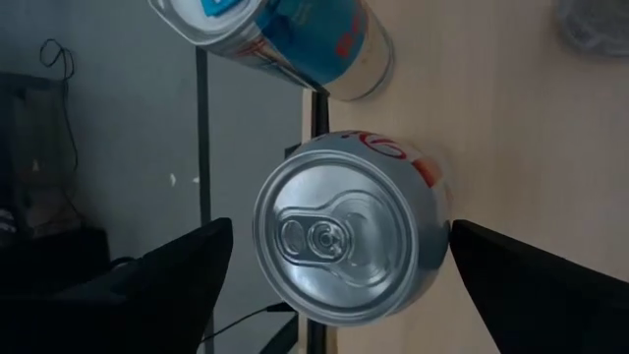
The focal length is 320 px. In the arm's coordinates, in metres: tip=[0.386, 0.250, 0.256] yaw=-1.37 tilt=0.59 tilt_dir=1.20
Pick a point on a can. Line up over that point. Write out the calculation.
Can: pixel (352, 209)
Where the gripper would land: (346, 235)
Offset right in the image ≈ 0.008 m
Offset up in the image ≈ 0.011 m
Image right, in the arm's axes = (cos(yaw), sin(yaw)) = (cos(-1.37), sin(-1.37)) = (0.199, -0.980)
Image up, in the arm's axes = (-sin(yaw), cos(yaw)) = (0.980, 0.199)
Move = offset right × image right + offset up × image up = 0.008 × (0.199, -0.980) + 0.011 × (0.980, 0.199) = (0.012, -0.006) m
Target = tip + move = (0.386, 0.250) + (0.012, -0.006) = (0.398, 0.244) m
Length of the move = √(0.012² + (-0.006)²) = 0.013 m
Lined up before the move (within 0.02 m)? 0.013 < 0.02, so yes
